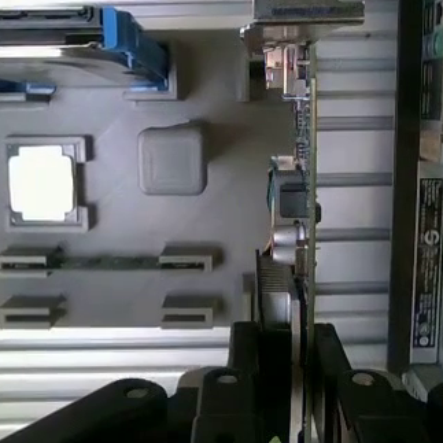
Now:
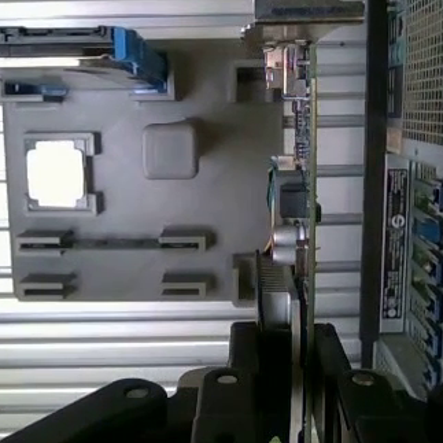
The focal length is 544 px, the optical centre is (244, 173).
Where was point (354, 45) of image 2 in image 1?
[382, 37]
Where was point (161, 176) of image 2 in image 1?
[161, 186]
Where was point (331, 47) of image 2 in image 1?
[354, 39]
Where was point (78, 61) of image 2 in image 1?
[60, 50]
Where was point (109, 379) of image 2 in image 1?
hidden
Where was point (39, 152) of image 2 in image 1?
[22, 159]
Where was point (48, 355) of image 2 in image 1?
[35, 387]
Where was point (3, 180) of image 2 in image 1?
out of view
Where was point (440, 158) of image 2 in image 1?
out of view
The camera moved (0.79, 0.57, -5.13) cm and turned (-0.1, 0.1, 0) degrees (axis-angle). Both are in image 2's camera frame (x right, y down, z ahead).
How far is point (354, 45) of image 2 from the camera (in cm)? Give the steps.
In image 1: (382, 37)
Lens distortion: small
Without the rotation = (382, 37) rotated by (0.1, -0.1, 0) degrees = (381, 36)
Parallax in x = 381 - 354 = 27 px
Pixels from centre = 381 - 244 = 137 px
Depth = (focal length * move right - pixels from centre * move ahead) / parallax = (544 * 0.79 - 137 * (-5.13)) / 27 = (429.76 - (-702.81)) / 27 = 1132.57 / 27 = 41.9 cm
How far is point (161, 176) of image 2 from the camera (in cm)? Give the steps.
In image 1: (161, 186)
Lens distortion: small
Without the rotation = (161, 186) rotated by (0.1, -0.1, 0) degrees = (160, 185)
Parallax in y = 185 - 176 = 9 px, too small to triangulate
Depth ~ 28.6 cm
